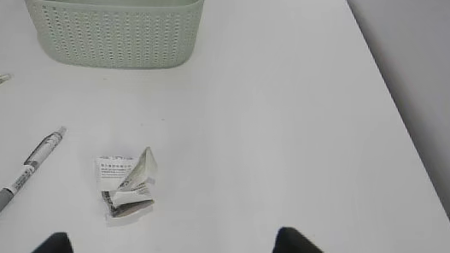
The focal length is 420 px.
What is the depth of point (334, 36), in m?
0.58
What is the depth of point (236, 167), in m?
0.43
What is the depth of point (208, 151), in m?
0.45
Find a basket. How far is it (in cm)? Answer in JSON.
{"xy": [114, 27], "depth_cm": 47.0}
